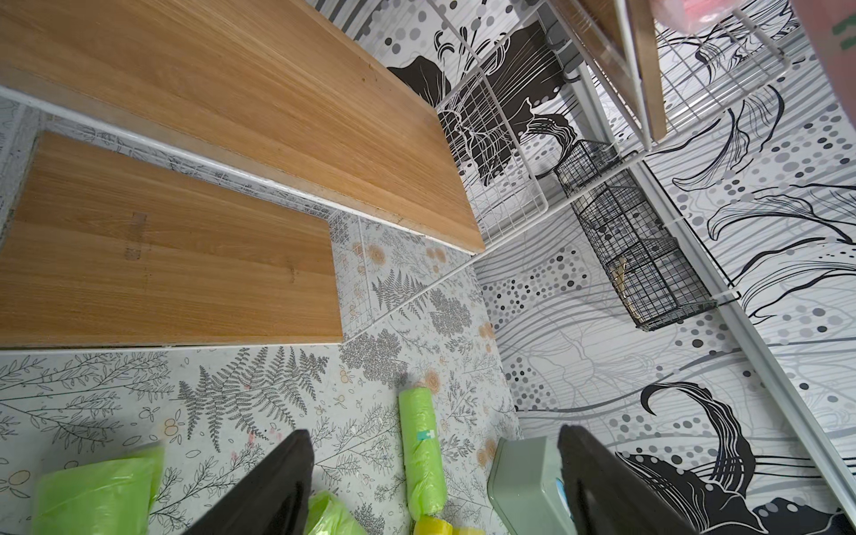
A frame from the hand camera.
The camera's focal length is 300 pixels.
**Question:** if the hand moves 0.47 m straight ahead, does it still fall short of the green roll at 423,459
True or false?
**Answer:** False.

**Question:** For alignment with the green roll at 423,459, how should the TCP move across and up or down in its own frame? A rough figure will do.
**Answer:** Left 0.01 m, then down 0.31 m.

